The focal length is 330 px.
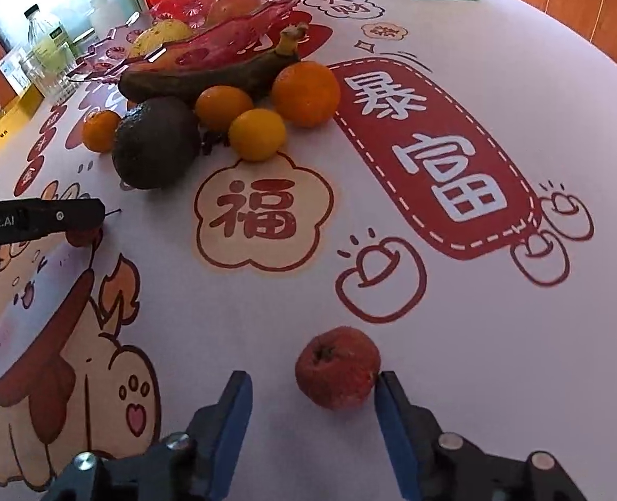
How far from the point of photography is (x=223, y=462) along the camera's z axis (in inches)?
2.74

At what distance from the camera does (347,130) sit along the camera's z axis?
0.674ft

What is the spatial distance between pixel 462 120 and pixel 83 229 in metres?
0.263

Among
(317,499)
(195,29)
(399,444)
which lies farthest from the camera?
(195,29)

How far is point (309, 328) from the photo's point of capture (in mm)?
143

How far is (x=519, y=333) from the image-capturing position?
12.6 cm

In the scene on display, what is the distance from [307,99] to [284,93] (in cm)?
1.4

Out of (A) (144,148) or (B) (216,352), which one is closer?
(B) (216,352)

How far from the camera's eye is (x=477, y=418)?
0.111 meters

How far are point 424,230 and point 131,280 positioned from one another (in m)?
0.165

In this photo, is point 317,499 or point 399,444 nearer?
point 399,444

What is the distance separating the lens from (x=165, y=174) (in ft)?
0.604

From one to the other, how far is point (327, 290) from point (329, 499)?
0.094m

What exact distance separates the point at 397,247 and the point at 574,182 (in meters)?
0.147

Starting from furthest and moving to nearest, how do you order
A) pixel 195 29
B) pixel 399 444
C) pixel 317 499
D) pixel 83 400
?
pixel 195 29, pixel 83 400, pixel 317 499, pixel 399 444

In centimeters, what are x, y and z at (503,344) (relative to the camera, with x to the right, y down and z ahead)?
(9.0, 4.0, 12.5)

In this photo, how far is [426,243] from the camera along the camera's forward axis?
0.512 ft

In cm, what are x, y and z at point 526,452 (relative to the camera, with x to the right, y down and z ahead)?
(9.7, 8.5, 9.8)

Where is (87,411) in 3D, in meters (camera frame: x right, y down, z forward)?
(-0.125, 0.084, 0.134)

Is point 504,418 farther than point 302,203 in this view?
No

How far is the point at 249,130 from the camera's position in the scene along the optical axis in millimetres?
181

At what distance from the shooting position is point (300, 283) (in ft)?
0.507

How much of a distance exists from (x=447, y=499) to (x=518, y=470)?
0.024 m
